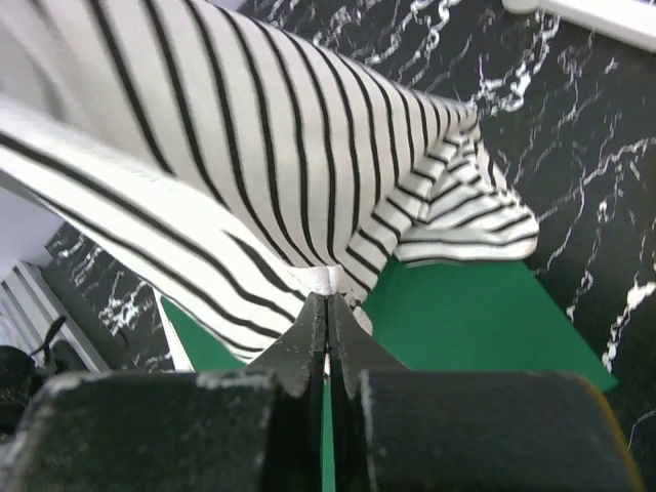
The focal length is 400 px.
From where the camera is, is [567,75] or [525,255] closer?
[525,255]

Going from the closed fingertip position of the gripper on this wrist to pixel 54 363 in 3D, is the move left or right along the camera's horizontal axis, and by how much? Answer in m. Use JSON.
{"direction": "left", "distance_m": 0.364}

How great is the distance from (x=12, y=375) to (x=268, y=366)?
0.453 m

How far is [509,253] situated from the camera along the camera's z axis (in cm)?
33.8

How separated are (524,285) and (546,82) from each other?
0.803ft

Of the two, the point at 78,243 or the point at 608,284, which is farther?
the point at 78,243

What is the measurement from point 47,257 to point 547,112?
0.747 metres

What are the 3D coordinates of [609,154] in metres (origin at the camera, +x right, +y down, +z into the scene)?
(0.265, -0.092, 0.380)

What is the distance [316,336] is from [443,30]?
537mm

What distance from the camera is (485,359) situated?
13.07 inches

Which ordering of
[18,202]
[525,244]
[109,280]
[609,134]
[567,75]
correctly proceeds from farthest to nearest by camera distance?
[18,202]
[109,280]
[567,75]
[609,134]
[525,244]

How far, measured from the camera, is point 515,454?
30 mm

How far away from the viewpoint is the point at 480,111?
450 millimetres

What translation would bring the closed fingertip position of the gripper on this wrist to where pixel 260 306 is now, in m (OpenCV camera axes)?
(-0.028, 0.004, 0.018)

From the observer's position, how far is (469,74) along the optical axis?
0.474 metres

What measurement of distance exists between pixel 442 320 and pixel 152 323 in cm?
36.4

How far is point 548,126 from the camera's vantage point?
413 mm

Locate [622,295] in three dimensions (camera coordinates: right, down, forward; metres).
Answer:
(0.243, 0.038, 0.332)

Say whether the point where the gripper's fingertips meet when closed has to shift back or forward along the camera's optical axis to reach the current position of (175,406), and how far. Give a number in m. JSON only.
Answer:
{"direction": "back", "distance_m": 0.117}

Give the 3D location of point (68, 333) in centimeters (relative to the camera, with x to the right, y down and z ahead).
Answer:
(-36.9, 11.6, 55.5)

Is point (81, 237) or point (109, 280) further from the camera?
point (81, 237)

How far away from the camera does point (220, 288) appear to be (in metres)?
0.162

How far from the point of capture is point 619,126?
386 mm

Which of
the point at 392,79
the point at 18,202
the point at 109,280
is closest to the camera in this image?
the point at 392,79

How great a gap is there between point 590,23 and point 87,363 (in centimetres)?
72.8

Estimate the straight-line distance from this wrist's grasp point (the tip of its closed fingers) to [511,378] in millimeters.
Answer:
117

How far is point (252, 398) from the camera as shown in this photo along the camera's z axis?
34mm
